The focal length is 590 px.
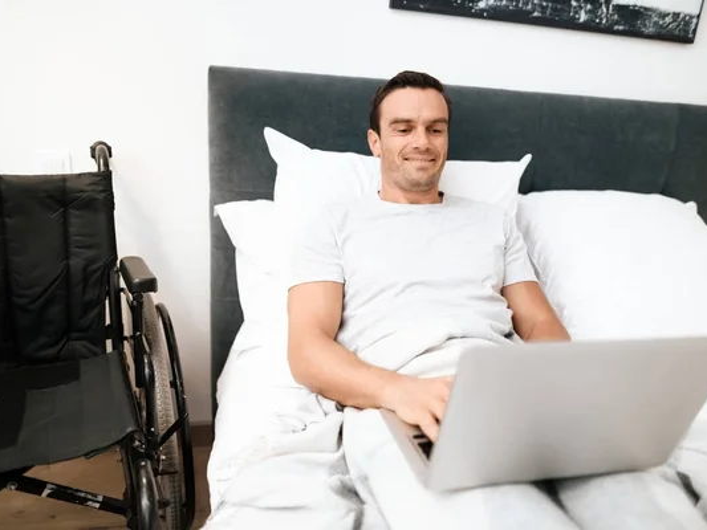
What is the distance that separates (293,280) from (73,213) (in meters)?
0.52

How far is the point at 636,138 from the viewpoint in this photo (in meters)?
1.68

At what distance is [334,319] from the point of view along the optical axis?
118 cm

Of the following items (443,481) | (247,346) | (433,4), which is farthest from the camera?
(433,4)

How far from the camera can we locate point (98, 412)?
44.6 inches

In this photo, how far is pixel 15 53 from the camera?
1.38 meters

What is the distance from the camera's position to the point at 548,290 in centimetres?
144

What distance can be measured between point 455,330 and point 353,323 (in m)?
0.22

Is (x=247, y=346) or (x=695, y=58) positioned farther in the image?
(x=695, y=58)

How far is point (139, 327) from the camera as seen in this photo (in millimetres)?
1167

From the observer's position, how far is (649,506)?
77 cm

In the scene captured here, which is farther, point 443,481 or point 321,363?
point 321,363

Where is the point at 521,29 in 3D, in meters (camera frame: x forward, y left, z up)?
(1.63, -0.47, 0.65)

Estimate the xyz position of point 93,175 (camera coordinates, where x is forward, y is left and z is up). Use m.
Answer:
(1.30, 0.56, 0.19)

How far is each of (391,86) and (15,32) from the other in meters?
0.87

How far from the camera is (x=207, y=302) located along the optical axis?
5.51 feet

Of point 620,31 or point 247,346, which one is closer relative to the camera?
point 247,346

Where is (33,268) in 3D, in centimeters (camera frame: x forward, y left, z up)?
(130, 69, -1)

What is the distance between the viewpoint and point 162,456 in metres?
1.27

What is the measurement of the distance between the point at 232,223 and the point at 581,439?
97 centimetres

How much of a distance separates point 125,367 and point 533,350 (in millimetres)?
955

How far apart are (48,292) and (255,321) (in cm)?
45

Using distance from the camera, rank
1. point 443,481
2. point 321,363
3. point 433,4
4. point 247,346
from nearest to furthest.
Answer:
1. point 443,481
2. point 321,363
3. point 247,346
4. point 433,4
